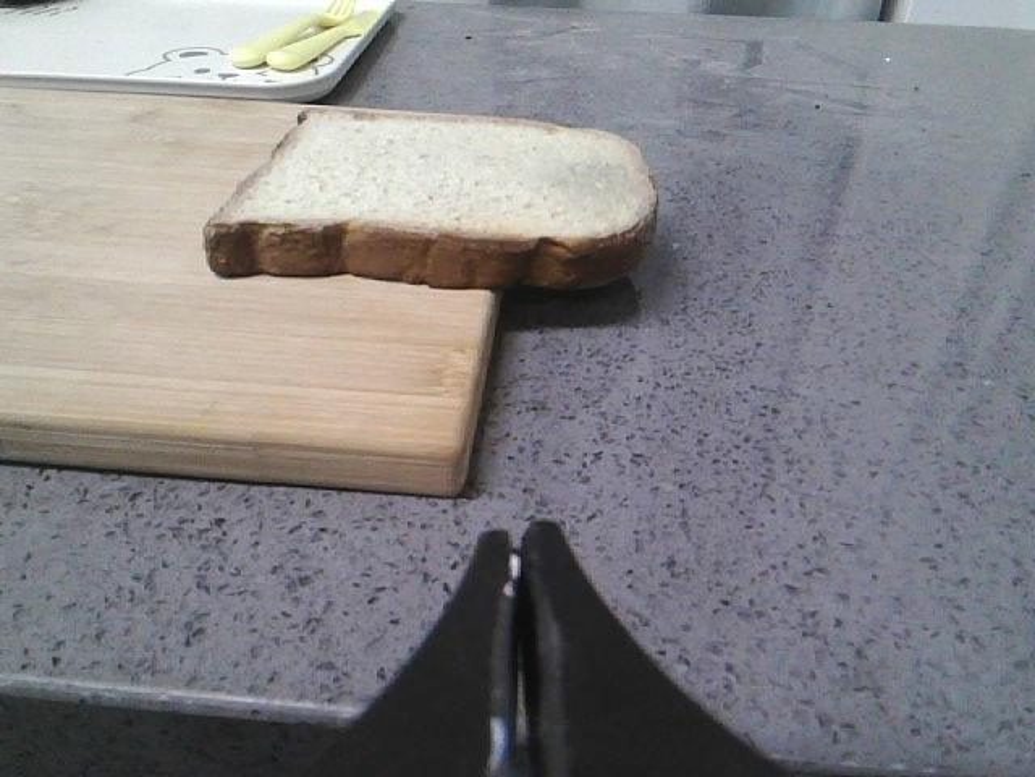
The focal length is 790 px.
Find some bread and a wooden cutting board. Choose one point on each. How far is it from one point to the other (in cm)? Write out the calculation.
Bread: at (447, 204), depth ≈ 25.8 cm
Wooden cutting board: at (209, 324), depth ≈ 22.6 cm
Gap across the image ≈ 7.6 cm
Depth gap = 25.8 − 22.6 = 3.2 cm
Total distance = √(gap across the image² + depth gap²) = √(7.6² + 3.2²) = 8.2 cm
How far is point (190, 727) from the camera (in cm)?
15.1
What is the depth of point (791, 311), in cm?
27.4
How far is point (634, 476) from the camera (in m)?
0.20
